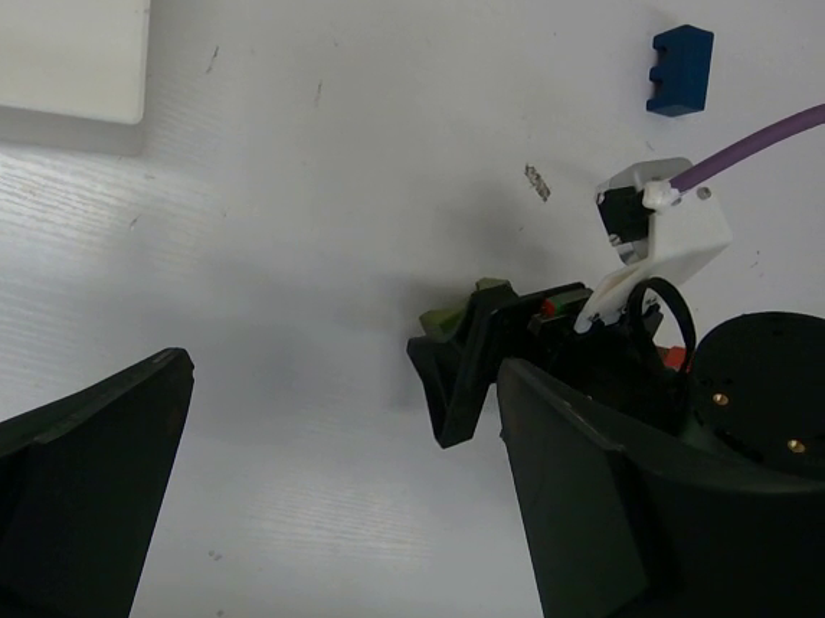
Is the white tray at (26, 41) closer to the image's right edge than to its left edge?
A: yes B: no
B: no

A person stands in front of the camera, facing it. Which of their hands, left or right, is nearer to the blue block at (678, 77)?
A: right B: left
B: left

